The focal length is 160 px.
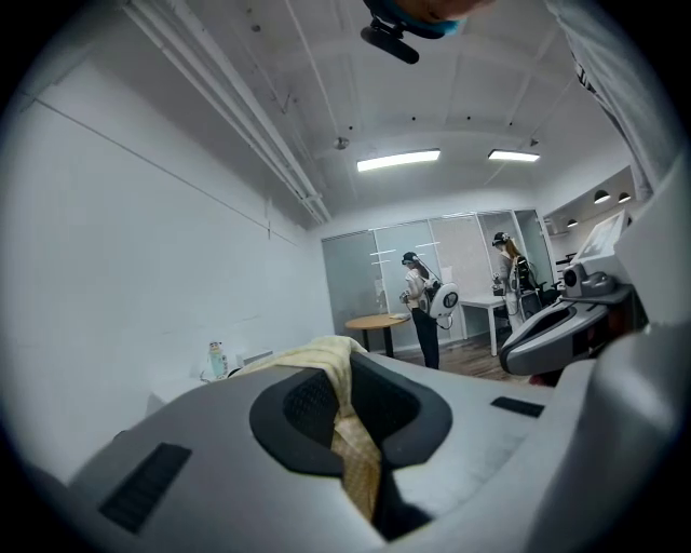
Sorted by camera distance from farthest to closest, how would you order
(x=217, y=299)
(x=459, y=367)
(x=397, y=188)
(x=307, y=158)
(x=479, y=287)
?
(x=397, y=188)
(x=479, y=287)
(x=307, y=158)
(x=459, y=367)
(x=217, y=299)

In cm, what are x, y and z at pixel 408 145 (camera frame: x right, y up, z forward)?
(115.7, 228.9, 234.2)

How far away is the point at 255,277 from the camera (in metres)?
1.619

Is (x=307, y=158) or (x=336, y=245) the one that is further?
(x=336, y=245)

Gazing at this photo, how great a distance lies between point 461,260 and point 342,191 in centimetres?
285.8

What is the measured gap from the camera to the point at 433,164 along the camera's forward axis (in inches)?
110.81

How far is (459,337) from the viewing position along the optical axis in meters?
2.597

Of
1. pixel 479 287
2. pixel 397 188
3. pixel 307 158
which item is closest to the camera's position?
pixel 307 158

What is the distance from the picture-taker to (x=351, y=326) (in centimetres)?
221.4

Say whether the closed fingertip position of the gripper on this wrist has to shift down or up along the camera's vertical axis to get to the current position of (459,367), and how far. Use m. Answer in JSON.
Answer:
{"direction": "down", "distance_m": 1.203}

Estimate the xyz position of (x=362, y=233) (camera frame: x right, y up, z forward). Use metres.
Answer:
(0.371, 0.795, 3.193)

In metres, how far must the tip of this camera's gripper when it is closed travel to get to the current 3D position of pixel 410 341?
3.208

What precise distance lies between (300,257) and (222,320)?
73.38 inches

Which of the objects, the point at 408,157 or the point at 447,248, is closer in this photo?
the point at 408,157

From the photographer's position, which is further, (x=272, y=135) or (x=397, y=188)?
(x=397, y=188)

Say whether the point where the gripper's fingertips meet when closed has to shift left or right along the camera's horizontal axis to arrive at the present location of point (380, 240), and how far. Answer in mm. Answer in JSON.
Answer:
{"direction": "right", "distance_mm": 717}

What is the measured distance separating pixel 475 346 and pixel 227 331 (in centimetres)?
341.3

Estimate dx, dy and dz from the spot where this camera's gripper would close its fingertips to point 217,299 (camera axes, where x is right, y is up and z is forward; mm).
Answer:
(-1017, -158, 992)

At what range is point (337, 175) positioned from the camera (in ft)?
10.073

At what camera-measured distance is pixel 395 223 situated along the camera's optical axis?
3.087 m

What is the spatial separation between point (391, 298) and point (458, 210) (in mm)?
2350

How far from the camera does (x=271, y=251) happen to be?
200.1cm

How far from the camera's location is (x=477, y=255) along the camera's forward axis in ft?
8.947

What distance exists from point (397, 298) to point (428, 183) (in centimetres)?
256.6

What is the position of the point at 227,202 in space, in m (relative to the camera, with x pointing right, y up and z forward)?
(-1.148, 0.700, 1.328)

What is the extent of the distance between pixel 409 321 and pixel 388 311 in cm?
44.9

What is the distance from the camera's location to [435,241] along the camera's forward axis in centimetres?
291.5
